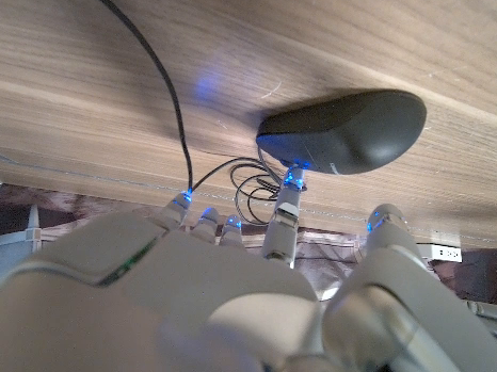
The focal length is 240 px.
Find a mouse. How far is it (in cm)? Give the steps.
Pixel: (343, 131)
Opposite edges: (335, 99), (351, 173)
Apparent size = sqrt((351 - 335)^2 + (173 - 99)^2) = 76 px
True size: about 4.3 cm
Depth = focal length * true size / apparent size = 240 * 4.3 / 76 = 13.6 cm
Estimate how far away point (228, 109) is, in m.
0.162
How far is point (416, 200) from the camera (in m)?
0.334
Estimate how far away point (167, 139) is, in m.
0.221
